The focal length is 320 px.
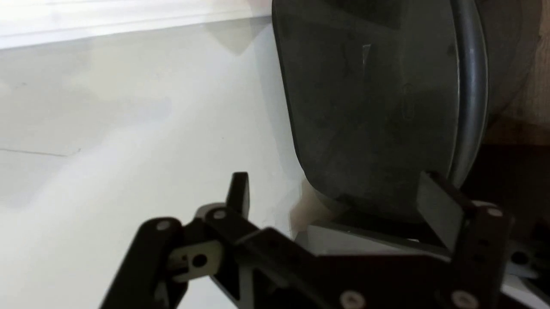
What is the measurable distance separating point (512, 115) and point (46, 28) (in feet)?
3.562

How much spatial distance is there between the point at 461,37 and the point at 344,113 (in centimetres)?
17.1

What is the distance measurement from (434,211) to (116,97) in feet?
1.443

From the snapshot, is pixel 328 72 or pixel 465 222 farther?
pixel 328 72

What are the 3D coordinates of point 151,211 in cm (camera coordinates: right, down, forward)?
(-19.9, 8.9, 49.9)

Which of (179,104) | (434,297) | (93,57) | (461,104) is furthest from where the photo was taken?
(179,104)

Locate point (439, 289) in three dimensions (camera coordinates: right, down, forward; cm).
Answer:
(4.1, 3.4, 8.0)

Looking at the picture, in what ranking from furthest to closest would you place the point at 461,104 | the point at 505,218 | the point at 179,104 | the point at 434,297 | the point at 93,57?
the point at 179,104
the point at 93,57
the point at 461,104
the point at 505,218
the point at 434,297

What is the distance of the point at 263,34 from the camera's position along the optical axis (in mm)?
597

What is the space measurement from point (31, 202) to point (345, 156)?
1.408ft

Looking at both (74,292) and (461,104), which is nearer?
(461,104)

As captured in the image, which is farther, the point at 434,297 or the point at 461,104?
the point at 461,104

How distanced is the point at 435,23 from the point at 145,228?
1.125 feet

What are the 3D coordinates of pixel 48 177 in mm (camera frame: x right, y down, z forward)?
(-296, 28, 410)

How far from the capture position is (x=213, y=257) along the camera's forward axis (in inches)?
4.52

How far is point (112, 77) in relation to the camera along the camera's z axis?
1.451 feet

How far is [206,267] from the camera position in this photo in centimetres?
11.5

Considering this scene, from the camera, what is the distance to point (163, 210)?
51.1 centimetres

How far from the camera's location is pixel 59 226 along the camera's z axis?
1.389ft

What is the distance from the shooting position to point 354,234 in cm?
50.1

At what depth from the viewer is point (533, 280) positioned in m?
0.114

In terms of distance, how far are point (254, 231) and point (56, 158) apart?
0.420 m

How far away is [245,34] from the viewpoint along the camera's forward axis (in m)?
0.574
